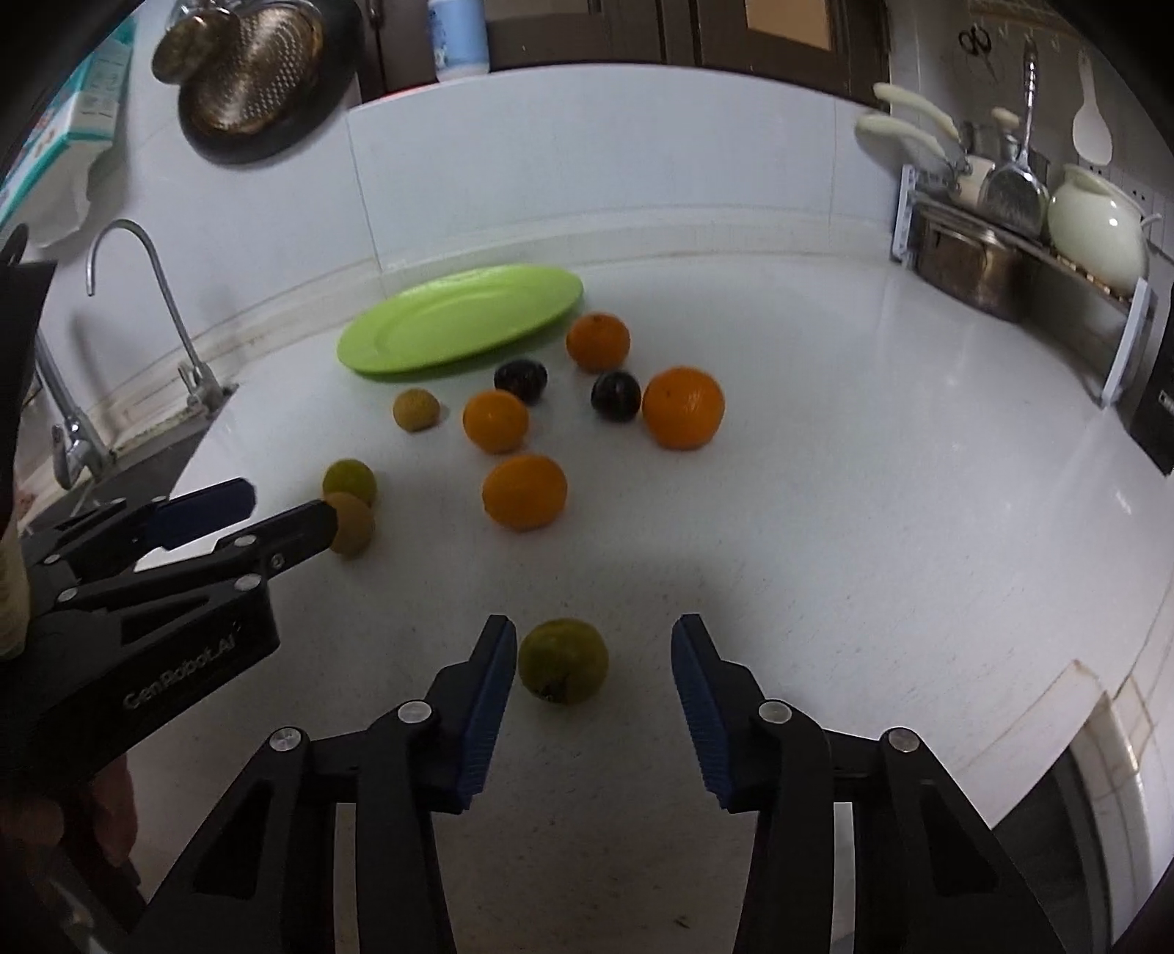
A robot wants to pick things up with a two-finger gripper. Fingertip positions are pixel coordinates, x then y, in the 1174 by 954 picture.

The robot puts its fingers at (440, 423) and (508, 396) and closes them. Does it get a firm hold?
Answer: No

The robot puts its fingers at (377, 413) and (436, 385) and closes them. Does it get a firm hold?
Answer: No

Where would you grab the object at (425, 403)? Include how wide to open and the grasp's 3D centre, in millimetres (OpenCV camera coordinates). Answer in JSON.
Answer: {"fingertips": [[387, 444], [450, 398]], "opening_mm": 51, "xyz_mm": [-104, -50, 252]}

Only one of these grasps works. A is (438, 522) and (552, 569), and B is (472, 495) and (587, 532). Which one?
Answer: B

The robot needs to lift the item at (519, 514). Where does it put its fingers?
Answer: [[474, 517], [583, 500]]

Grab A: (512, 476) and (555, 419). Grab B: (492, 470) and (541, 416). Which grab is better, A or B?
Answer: B

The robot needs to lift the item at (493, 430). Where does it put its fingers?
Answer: [[456, 425], [556, 434]]

